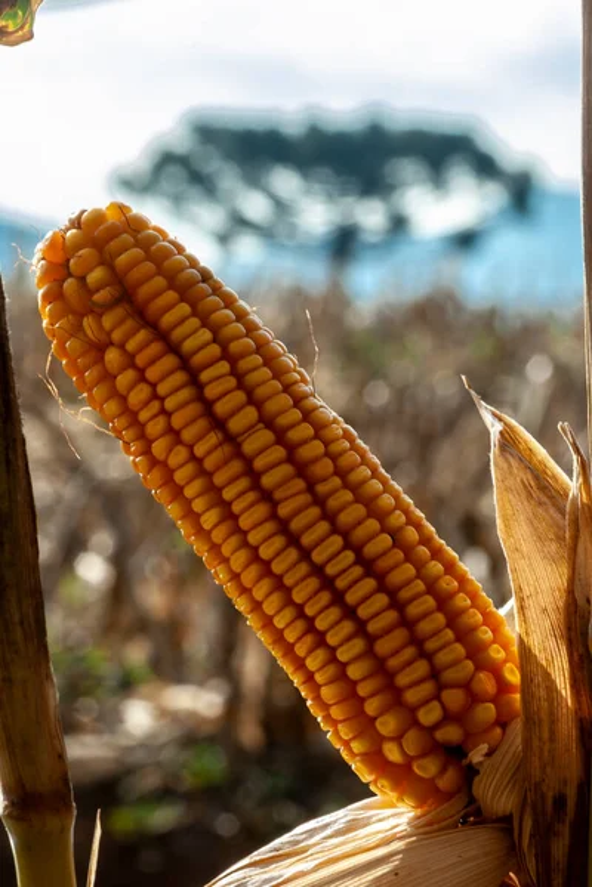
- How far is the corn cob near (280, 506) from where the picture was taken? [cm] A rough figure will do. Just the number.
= 38
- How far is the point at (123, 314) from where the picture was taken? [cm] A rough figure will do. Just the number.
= 38
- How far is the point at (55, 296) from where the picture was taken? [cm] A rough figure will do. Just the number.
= 39
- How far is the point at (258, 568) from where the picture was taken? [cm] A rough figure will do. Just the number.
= 38
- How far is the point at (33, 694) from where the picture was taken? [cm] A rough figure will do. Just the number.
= 35
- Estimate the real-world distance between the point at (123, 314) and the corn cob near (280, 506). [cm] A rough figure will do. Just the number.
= 6
